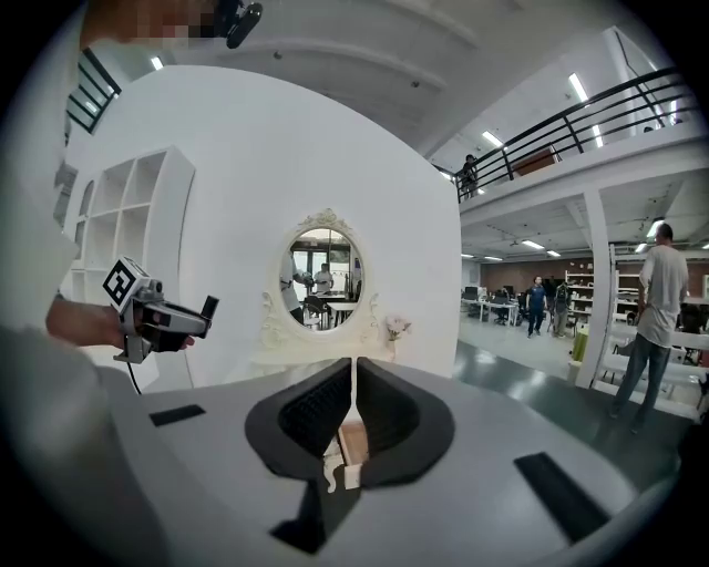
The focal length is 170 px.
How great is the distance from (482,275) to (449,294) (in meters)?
6.022

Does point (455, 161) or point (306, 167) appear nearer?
point (306, 167)

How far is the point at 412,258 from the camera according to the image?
3.329 feet

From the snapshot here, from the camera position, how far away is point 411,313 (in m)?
1.014

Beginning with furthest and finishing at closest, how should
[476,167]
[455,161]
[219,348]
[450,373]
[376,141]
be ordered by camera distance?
[455,161], [476,167], [450,373], [376,141], [219,348]

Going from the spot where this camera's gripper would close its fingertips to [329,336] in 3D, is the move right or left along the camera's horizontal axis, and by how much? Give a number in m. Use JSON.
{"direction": "left", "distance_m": 0.142}

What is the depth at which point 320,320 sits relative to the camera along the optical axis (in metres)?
0.895

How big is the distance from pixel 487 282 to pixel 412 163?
20.656 feet

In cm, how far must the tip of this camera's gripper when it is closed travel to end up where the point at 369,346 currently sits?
88.3

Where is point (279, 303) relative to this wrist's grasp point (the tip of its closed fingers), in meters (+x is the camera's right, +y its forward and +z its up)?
(-0.388, 0.700, -0.062)

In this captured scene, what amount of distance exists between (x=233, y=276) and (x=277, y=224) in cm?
34.6

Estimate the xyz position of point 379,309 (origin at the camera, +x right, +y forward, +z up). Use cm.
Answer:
(12.6, 94.4, -16.1)

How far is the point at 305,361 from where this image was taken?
2.721 ft

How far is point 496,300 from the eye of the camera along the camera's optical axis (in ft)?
14.872

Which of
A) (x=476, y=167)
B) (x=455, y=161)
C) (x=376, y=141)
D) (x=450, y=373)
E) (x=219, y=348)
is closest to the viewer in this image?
(x=219, y=348)

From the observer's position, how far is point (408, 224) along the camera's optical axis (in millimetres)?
1005

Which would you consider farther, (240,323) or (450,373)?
(450,373)

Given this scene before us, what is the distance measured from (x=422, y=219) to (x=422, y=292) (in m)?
0.487

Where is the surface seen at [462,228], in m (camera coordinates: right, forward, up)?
(2.345, 3.297, 1.177)

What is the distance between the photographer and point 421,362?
1.046 meters

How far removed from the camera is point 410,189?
3.333 feet

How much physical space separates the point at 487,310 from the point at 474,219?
3.622 meters

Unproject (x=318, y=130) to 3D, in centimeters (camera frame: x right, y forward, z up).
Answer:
(-24.2, 82.1, 94.4)

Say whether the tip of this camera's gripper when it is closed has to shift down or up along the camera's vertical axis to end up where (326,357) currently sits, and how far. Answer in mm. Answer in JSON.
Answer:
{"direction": "down", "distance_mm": 359}

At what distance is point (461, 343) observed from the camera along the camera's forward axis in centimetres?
286.2

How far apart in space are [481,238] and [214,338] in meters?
5.403

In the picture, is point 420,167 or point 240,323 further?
point 420,167
